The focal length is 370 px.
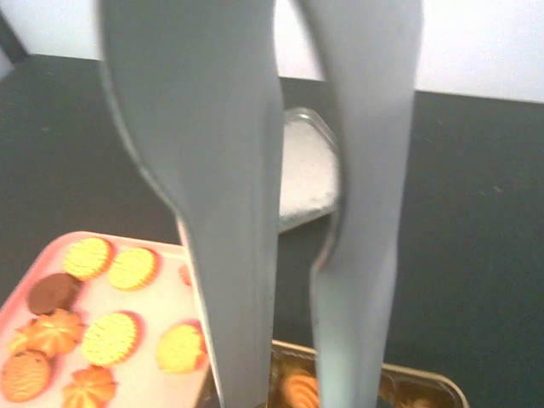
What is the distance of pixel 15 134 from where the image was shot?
57.2 cm

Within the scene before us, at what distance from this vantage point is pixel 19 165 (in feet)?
1.715

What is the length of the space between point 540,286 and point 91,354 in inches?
16.28

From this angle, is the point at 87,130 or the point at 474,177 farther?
the point at 87,130

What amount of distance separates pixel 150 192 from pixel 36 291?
15.9 cm

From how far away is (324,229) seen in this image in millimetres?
399

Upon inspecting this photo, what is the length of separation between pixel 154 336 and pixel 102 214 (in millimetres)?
179

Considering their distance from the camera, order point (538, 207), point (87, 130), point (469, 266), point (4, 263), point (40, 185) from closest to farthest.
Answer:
1. point (469, 266)
2. point (538, 207)
3. point (4, 263)
4. point (40, 185)
5. point (87, 130)

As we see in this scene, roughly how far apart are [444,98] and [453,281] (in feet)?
1.000

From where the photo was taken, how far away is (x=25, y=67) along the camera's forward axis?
2.320 ft

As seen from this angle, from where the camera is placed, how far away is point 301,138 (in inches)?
19.50

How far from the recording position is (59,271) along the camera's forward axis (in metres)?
0.396

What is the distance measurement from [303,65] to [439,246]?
37.3 cm

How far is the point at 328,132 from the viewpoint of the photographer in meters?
0.494

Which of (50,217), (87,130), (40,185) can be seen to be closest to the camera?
(50,217)

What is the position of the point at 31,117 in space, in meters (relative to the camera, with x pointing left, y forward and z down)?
(0.381, 0.597, -0.137)

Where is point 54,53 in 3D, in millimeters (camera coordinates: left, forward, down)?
(438, 759, -303)

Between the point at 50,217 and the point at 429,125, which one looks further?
the point at 429,125

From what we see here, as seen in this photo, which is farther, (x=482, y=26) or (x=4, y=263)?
(x=482, y=26)

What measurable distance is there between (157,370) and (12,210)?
29.9 cm

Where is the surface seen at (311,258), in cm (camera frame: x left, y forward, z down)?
(-4.1, 37.8, 5.6)

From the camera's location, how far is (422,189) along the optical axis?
0.421 meters

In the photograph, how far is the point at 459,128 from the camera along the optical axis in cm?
48.3
